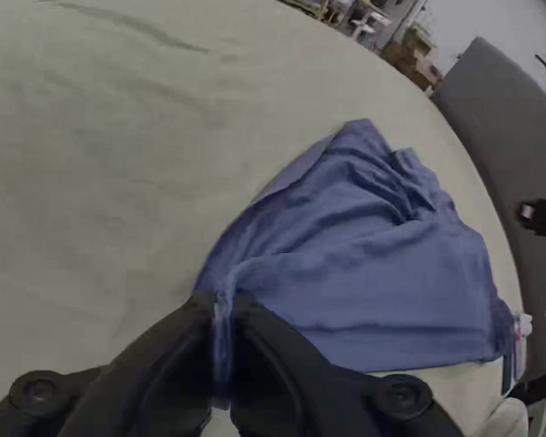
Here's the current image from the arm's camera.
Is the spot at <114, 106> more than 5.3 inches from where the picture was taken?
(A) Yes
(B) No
A
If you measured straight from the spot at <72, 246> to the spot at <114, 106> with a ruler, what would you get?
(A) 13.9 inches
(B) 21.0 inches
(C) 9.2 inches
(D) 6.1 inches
D
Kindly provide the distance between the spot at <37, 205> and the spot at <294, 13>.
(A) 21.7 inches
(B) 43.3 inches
B
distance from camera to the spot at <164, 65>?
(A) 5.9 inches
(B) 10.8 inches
B
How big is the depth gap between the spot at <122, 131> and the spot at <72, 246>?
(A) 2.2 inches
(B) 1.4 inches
A
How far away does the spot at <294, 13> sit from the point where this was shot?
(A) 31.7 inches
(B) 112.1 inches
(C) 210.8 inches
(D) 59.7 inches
A
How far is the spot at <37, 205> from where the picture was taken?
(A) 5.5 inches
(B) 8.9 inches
A
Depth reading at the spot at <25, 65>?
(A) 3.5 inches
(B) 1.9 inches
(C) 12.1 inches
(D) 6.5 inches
D
